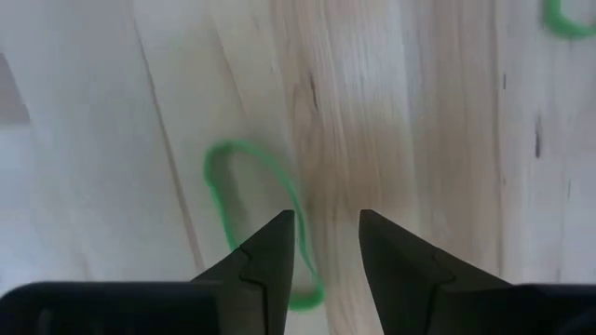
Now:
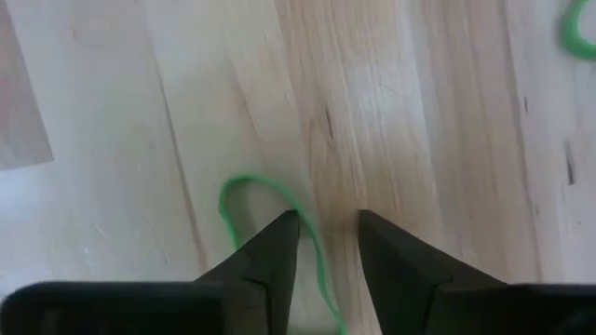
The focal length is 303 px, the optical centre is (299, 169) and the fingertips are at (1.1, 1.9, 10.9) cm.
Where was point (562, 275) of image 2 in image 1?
[520, 245]
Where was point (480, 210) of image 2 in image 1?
[451, 180]
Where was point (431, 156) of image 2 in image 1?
[411, 129]
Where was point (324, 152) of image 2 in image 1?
[308, 120]
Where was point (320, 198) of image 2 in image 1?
[303, 164]
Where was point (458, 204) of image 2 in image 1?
[431, 173]
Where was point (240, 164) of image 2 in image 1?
[225, 129]
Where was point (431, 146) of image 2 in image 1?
[409, 120]
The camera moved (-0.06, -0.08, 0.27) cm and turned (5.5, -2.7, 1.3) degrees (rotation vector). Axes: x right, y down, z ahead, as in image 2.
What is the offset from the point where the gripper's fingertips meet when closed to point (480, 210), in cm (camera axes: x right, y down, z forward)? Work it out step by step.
Match in image 1: (451, 180)
Lens distortion: small
Without the rotation = (451, 180) rotated by (-5.5, 2.7, -1.3) degrees = (471, 206)
Parallax in x = 471 − 480 = -9 px, too small to triangulate
Depth ≈ 9.4 cm
Right of the camera = (x − centre x) × depth / focal length = (480 − 299) × 9.4 / 303 = 5.6 cm
Down from the camera = (y − centre y) × depth / focal length = (210 − 169) × 9.4 / 303 = 1.3 cm
Offset = (right, down, depth) − fingertips = (5.6, 1.3, 9.4) − (1.1, 1.9, 10.9) = (4.5, -0.6, -1.5) cm
Between the fingers? maybe
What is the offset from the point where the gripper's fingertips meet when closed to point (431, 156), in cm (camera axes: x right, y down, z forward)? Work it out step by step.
Match in image 1: (411, 129)
Lens distortion: small
Without the rotation = (411, 129) rotated by (-5.5, 2.7, -1.3) degrees = (426, 155)
Parallax in x = 426 − 431 = -5 px, too small to triangulate
Depth ≈ 9.1 cm
Right of the camera = (x − centre x) × depth / focal length = (431 − 299) × 9.1 / 303 = 4.0 cm
Down from the camera = (y − centre y) × depth / focal length = (156 − 169) × 9.1 / 303 = -0.4 cm
Offset = (right, down, depth) − fingertips = (4.0, -0.4, 9.1) − (1.1, 1.9, 10.9) = (2.9, -2.3, -1.8) cm
Between the fingers? no
